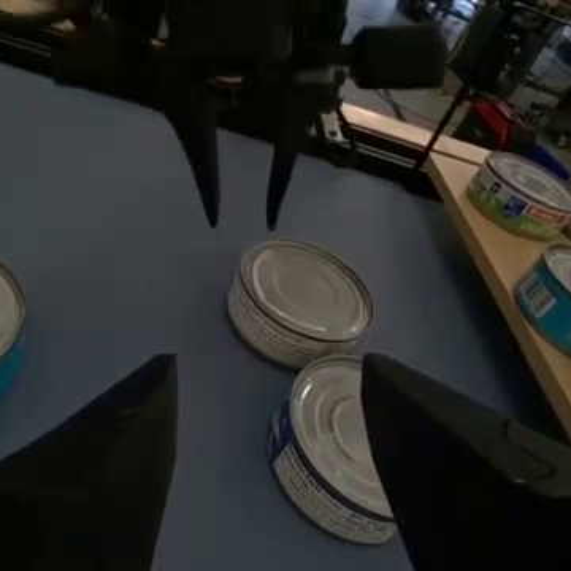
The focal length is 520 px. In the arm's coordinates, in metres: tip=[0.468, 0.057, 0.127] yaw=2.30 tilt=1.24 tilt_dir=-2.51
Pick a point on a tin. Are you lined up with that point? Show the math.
Tin: at (300, 302)
Spot straight below the gripper: below the picture
Offset right in the picture ~ 0.065 m
Offset up in the picture ~ 0.147 m
Picture right, in the arm's axes = (cos(yaw), sin(yaw)) = (cos(2.30), sin(2.30)) = (-0.666, 0.746)
Picture up, in the arm's axes = (-sin(yaw), cos(yaw)) = (-0.746, -0.666)
Move = offset right * picture right + offset up * picture up = 0.065 * (-0.666, 0.746) + 0.147 * (-0.746, -0.666) = (-0.153, -0.049) m
New position = tip + move = (0.468, 0.057) + (-0.153, -0.049) = (0.315, 0.008) m
Length of the move = sqrt((-0.153)**2 + (-0.049)**2) = 0.161 m
Lined up (within 0.02 m)? 0.161 >= 0.02, so no
